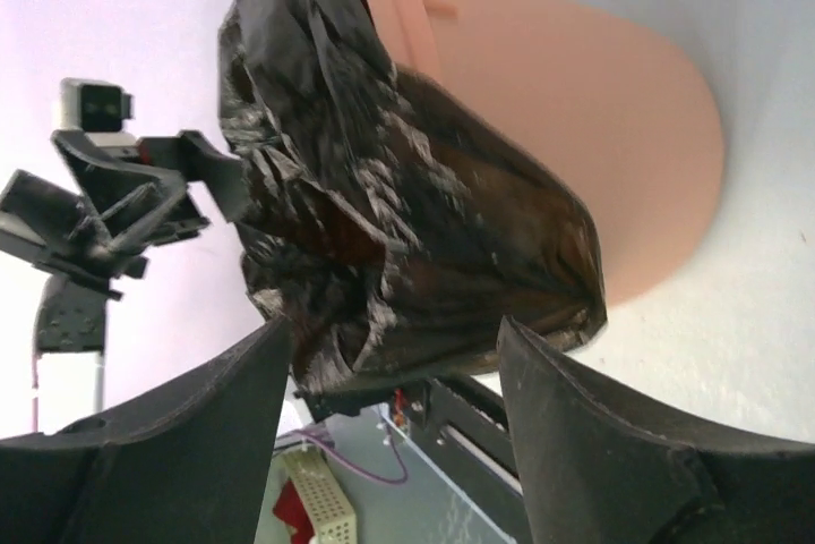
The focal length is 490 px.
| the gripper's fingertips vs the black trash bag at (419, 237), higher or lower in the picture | lower |
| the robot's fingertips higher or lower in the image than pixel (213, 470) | higher |
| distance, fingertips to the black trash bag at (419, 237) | 0.040 m |
